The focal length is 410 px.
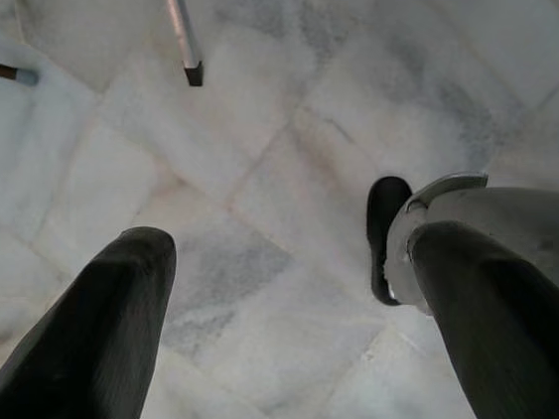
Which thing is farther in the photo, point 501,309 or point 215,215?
point 215,215

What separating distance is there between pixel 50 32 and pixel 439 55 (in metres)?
0.60

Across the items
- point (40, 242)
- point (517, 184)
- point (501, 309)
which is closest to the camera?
point (501, 309)

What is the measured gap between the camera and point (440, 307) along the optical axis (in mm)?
89

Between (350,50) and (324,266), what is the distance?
328 millimetres

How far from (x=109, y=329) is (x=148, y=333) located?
0.067ft

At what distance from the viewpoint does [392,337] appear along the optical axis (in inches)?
24.81

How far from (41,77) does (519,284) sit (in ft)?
2.48

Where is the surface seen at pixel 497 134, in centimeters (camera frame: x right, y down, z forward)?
(31.9, -10.9, 59.6)

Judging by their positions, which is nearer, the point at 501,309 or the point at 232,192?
the point at 501,309

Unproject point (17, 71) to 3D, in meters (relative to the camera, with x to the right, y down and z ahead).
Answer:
(-0.416, -0.218, 0.631)

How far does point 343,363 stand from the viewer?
640 millimetres

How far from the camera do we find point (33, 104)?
2.139 ft

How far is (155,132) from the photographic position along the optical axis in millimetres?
638

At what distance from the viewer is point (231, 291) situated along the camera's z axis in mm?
648

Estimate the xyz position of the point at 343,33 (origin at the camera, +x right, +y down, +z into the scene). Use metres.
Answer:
(0.094, -0.260, 0.601)

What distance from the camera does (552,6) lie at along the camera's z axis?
57.8 centimetres

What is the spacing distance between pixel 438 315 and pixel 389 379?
0.61m

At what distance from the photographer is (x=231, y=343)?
653 mm

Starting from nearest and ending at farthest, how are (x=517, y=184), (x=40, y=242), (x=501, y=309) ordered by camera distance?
(x=501, y=309), (x=517, y=184), (x=40, y=242)

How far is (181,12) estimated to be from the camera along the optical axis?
1.687 ft

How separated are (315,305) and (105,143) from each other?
42.5 centimetres
